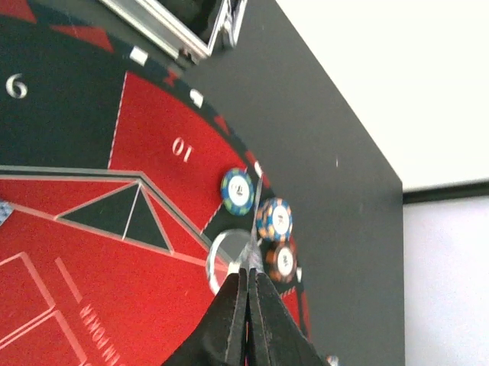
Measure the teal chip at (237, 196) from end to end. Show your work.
Physical span ≈ 4.3 cm
Opposite edges: (234, 169), (240, 216)
Span in pixels = √((240 − 234)² + (216 − 169)²) = 47 px
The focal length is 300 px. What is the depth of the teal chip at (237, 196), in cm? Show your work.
Depth = focal length × physical span / span in pixels = 300 × 4.3 / 47 = 27.4 cm
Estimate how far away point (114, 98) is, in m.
0.21
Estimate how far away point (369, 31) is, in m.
0.41
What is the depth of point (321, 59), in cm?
47.1
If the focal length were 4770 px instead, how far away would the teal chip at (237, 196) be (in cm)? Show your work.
Depth = focal length × physical span / span in pixels = 4770 × 4.3 / 47 = 436.4 cm
